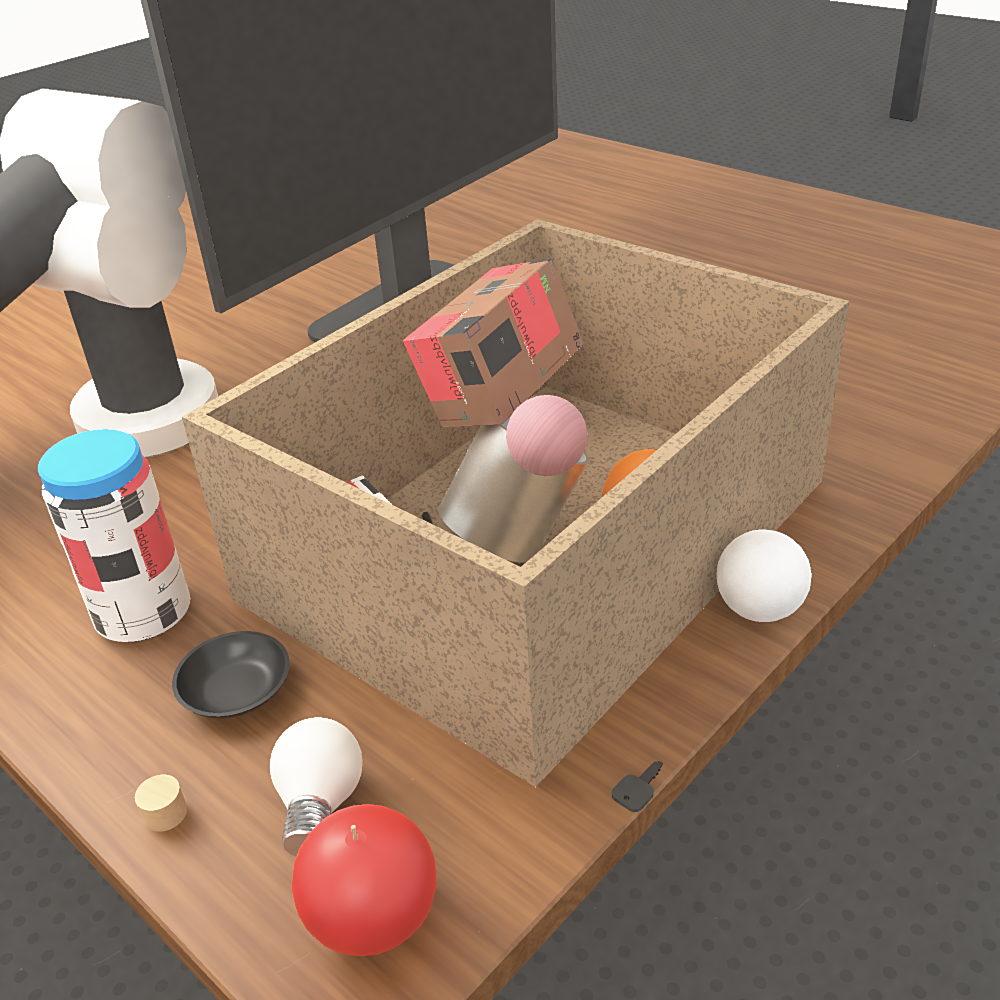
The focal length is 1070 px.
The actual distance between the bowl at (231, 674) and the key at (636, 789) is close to 30 centimeters.
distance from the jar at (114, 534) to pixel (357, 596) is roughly 18 centimeters
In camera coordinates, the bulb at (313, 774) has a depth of 64 centimeters.
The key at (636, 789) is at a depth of 67 centimeters.
